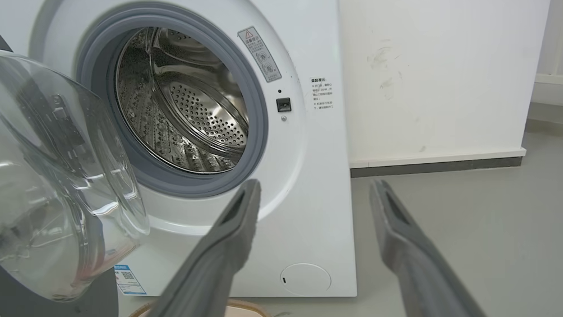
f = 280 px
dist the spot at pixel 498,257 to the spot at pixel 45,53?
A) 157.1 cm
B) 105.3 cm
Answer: B)
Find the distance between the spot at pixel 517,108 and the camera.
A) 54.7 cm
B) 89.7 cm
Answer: B)
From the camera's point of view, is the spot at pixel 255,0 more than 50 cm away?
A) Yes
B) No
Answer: B)
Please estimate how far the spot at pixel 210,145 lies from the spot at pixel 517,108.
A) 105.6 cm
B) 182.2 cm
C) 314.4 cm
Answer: A)
